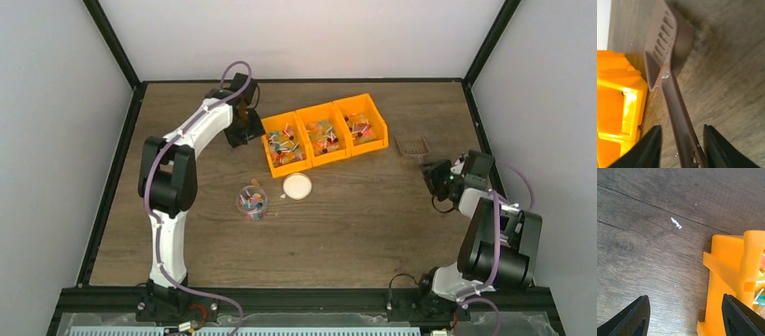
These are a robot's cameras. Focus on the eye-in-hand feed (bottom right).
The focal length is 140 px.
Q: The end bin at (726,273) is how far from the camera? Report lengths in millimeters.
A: 110 mm, roughly.
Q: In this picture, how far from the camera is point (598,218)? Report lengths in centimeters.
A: About 13.4 cm from the camera.
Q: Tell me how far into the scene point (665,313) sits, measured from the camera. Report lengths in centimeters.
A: Approximately 16.6 cm.
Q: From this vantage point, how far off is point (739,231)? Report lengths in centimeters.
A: 16.1 cm.
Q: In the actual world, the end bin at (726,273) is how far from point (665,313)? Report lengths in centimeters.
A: They're about 9.8 cm apart.
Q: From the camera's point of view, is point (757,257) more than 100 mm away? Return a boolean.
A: False
